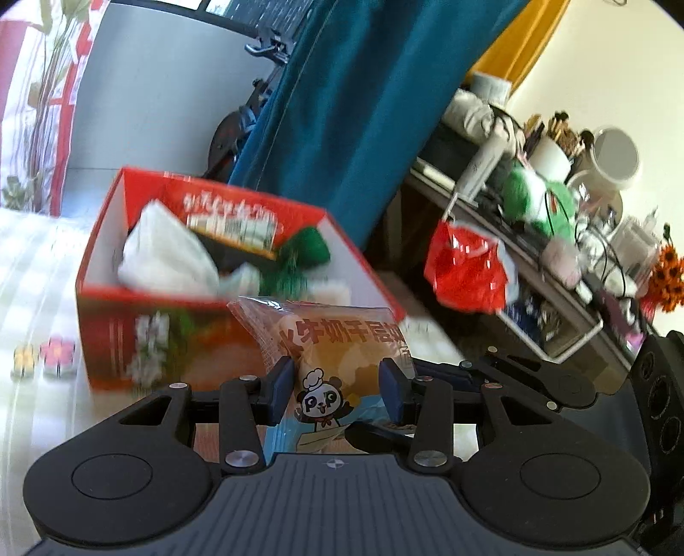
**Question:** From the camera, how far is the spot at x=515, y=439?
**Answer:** 61 mm

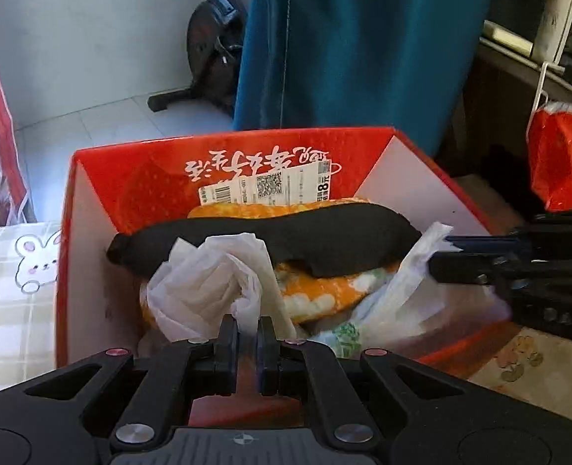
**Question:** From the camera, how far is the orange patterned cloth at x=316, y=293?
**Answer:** 226 mm

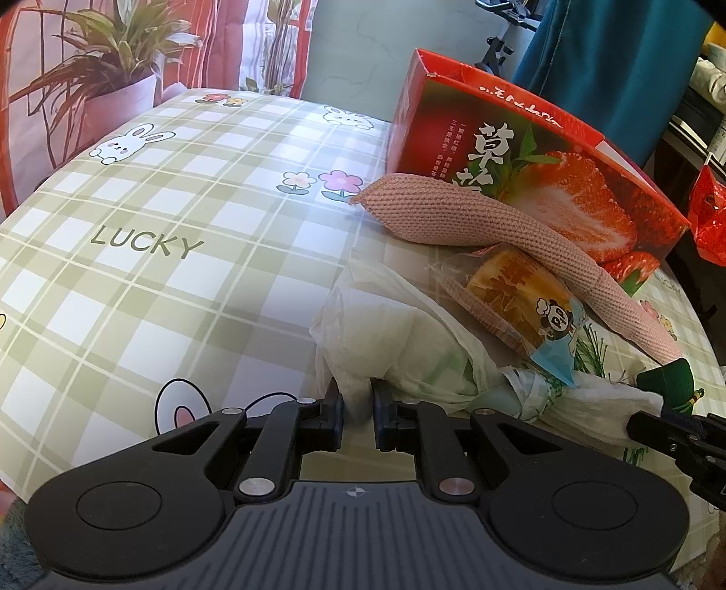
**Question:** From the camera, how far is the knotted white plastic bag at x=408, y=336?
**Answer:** 133 mm

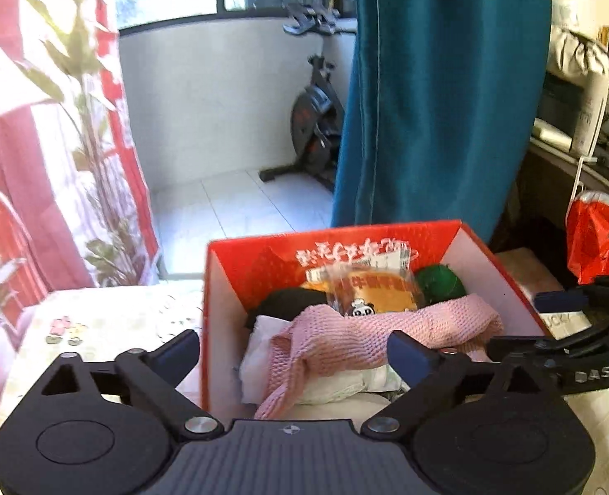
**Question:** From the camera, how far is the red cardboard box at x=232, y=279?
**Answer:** 328 mm

